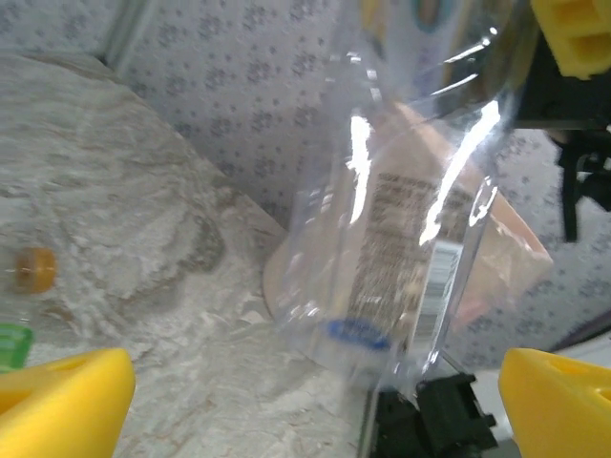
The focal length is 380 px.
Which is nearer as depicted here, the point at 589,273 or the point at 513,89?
the point at 513,89

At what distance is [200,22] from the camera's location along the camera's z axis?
661 mm

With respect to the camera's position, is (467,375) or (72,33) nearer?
(467,375)

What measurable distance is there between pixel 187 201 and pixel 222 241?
0.081 m

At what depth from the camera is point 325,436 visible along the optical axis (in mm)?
437

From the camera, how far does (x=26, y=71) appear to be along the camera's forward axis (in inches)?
20.49

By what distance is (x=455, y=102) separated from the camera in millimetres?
161

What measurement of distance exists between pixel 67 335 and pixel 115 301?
58mm

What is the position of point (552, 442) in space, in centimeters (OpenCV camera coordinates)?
(4.9, 4.3, 7.4)

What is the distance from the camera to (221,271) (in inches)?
20.05

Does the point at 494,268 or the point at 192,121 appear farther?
the point at 192,121

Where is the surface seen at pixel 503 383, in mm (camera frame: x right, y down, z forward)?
(48, 38, 92)

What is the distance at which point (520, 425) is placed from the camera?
0.278 feet

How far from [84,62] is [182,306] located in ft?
1.588

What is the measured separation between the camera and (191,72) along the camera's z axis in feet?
2.299

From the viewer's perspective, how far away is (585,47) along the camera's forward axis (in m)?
0.100

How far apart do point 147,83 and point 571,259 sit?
2.773 feet
